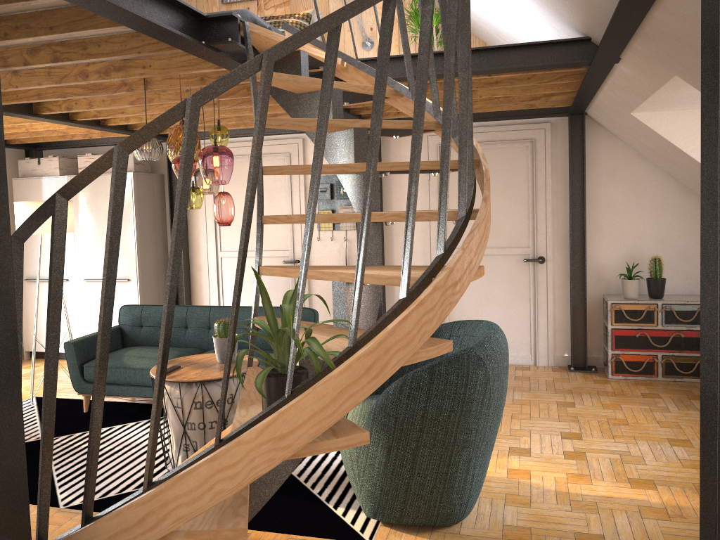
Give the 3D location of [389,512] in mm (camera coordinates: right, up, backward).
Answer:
(146, -1313, -3037)

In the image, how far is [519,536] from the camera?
297 centimetres

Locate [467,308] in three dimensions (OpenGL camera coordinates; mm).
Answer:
(1063, -638, -6134)

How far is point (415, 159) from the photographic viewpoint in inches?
84.3

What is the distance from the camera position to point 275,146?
652 cm

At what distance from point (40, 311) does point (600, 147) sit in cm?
601

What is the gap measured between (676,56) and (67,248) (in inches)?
236

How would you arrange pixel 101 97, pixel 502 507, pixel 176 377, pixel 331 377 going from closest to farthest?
pixel 331 377 → pixel 502 507 → pixel 176 377 → pixel 101 97

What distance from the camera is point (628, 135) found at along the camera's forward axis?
5217 mm

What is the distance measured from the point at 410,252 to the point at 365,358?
1.30ft

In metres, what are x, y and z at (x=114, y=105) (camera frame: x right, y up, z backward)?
(-1.83, 1.03, -4.64)

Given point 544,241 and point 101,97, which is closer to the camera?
point 101,97

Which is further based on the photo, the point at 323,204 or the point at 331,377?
the point at 323,204

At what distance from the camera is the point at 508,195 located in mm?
5958

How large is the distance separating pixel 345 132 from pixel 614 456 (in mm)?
2586

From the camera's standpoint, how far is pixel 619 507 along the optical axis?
127 inches

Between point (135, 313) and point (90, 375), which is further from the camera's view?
point (135, 313)

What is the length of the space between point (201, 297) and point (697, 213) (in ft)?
16.5

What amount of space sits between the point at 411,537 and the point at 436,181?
375cm

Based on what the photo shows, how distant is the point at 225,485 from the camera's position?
1.82 m

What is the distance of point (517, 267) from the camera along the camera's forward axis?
598cm

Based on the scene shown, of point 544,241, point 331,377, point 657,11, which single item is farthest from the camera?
point 544,241

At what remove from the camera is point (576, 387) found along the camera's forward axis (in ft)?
17.3
